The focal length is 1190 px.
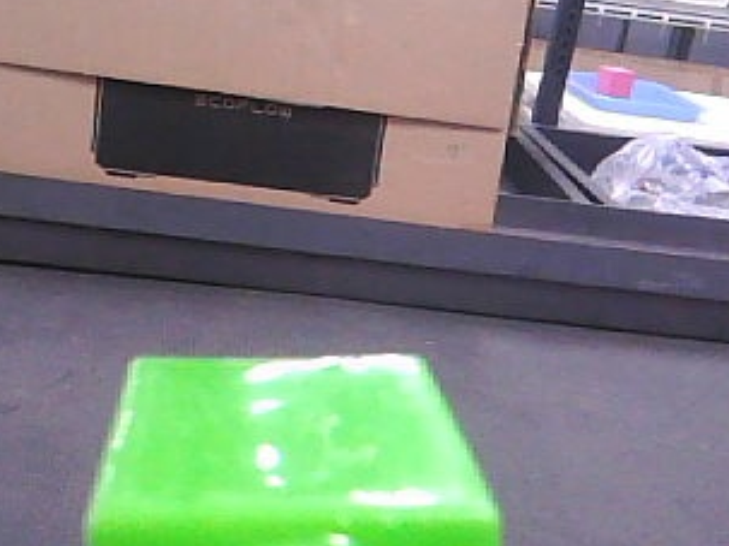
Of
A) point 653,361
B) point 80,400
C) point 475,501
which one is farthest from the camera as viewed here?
point 653,361

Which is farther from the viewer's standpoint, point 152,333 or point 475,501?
point 152,333

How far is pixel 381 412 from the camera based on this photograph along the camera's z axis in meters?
0.103

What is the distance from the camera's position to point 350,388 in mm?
107

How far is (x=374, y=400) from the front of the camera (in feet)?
0.346

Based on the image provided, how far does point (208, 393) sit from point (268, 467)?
1.5 centimetres

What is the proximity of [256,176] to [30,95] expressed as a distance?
19.2 centimetres

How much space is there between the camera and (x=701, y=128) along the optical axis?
87.76 inches

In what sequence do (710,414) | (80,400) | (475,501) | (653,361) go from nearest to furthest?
(475,501) < (80,400) < (710,414) < (653,361)

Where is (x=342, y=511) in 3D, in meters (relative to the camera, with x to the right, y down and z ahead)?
(-0.002, 0.018, 0.089)

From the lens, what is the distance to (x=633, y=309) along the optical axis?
1035mm

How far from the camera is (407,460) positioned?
95 mm

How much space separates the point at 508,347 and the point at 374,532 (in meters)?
0.887

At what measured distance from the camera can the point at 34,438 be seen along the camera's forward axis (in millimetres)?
703

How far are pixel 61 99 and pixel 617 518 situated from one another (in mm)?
524

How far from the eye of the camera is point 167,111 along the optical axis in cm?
94.9

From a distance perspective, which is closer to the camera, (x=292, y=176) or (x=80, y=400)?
(x=80, y=400)

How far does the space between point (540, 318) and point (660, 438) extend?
0.198m

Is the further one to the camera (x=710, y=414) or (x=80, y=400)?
(x=710, y=414)

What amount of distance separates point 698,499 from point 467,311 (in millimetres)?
290

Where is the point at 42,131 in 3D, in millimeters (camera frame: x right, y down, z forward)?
(-257, -114, 938)

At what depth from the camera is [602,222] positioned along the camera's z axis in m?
1.267

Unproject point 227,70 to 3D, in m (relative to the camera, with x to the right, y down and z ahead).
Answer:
(-0.109, -0.161, 0.945)
